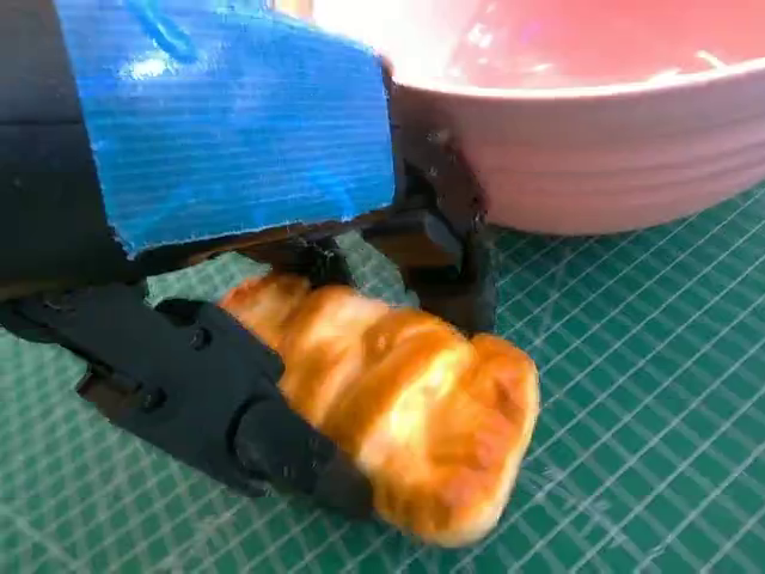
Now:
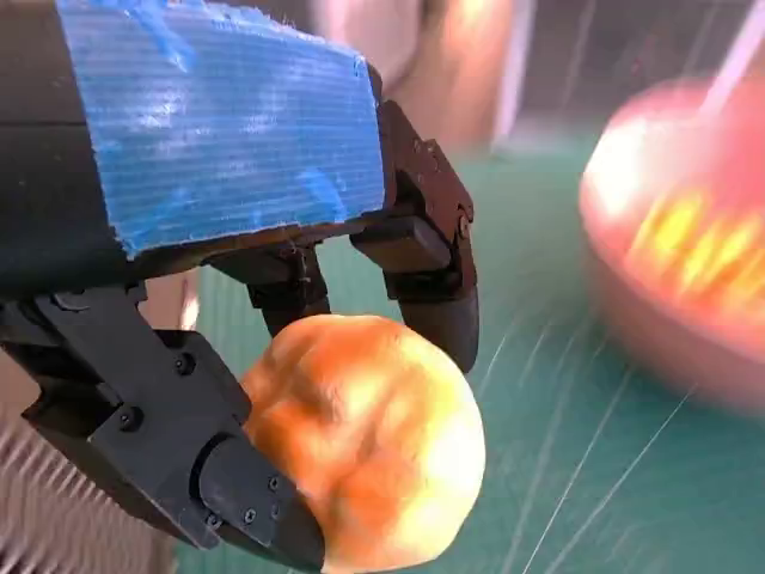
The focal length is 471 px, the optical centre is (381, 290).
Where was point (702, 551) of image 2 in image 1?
[646, 476]
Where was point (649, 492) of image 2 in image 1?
[555, 423]
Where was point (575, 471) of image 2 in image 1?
hidden
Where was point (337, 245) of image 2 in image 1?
hidden
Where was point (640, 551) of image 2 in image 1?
[567, 516]
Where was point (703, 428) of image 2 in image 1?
[594, 308]
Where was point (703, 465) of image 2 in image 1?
[610, 356]
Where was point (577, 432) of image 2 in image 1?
hidden
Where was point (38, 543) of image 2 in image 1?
out of view
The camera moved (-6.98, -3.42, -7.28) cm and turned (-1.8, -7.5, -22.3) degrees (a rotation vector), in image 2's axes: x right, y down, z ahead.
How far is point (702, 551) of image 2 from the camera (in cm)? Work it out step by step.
In image 1: (646, 476)
Lens distortion: small
Corrected for the turn = (646, 476) rotated by (1.8, 7.5, 22.3) degrees = (631, 576)
Shift in x = 631 − 702 = -71 px
Pixels from centre = 631 − 381 = 250 px
Depth = (focal length × move right − pixels from centre × move ahead) / shift = (471 × (-6.98) − 250 × (-7.28)) / (-71) = (-3287.58 − (-1820)) / (-71) = -1467.58 / (-71) = 20.7 cm
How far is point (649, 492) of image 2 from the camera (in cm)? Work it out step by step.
In image 1: (555, 423)
Lens distortion: small
Corrected for the turn = (555, 423) rotated by (1.8, 7.5, 22.3) degrees = (560, 484)
Shift in x = 560 − 649 = -89 px
Pixels from centre = 560 − 381 = 179 px
Depth = (focal length × move right − pixels from centre × move ahead) / shift = (471 × (-6.98) − 179 × (-7.28)) / (-89) = (-3287.58 − (-1303.12)) / (-89) = -1984.46 / (-89) = 22.3 cm
